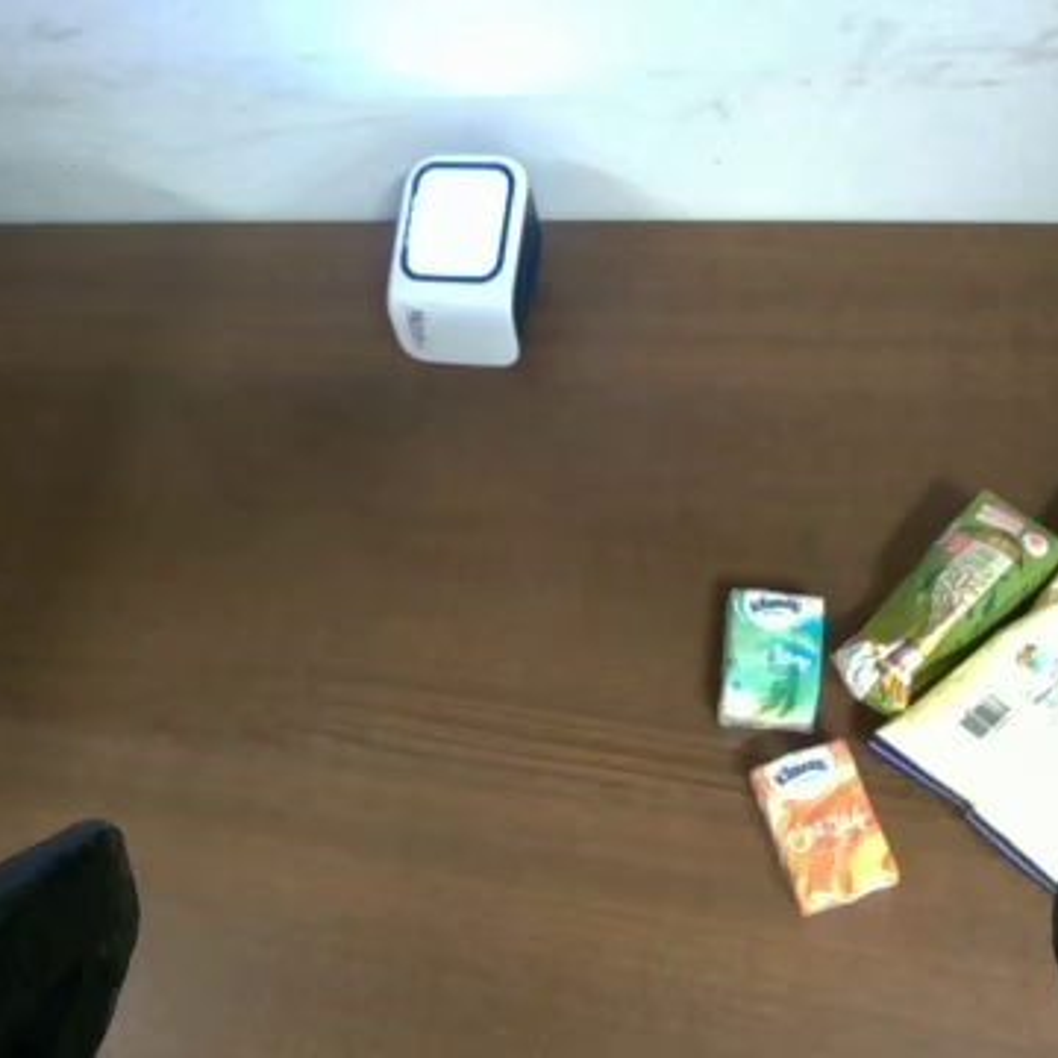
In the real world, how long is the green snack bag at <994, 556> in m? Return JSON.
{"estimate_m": 0.136}
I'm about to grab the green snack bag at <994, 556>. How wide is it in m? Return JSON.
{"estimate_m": 0.049}
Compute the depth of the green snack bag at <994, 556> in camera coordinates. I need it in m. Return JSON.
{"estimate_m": 0.505}
